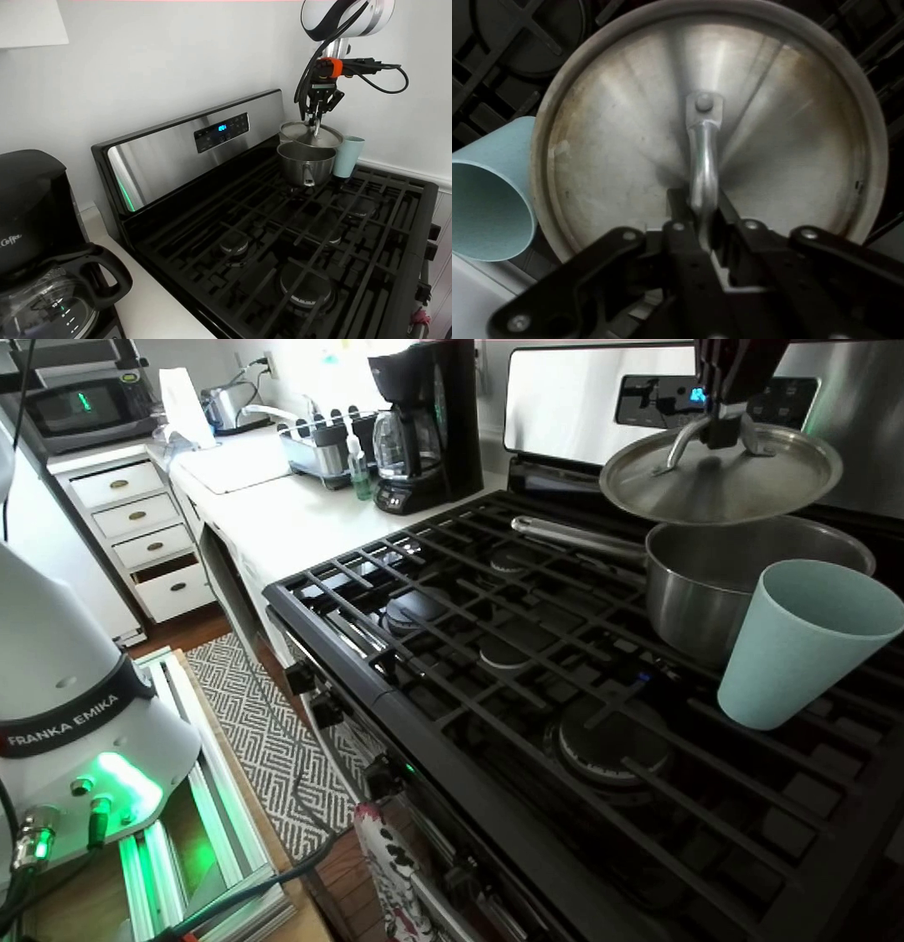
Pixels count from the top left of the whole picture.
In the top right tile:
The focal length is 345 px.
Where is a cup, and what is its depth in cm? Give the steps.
Pixel: (470, 212)
Endpoints: (472, 142), (475, 259)
Span in pixels = sqrt((475 - 472)**2 + (259 - 142)**2) = 117 px
Physical span ~ 9.0 cm
Distance = focal length * physical span / span in pixels = 345 * 9.0 / 117 = 26.5 cm
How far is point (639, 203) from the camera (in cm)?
18.0
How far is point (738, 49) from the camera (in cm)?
16.3
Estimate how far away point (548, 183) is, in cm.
18.5
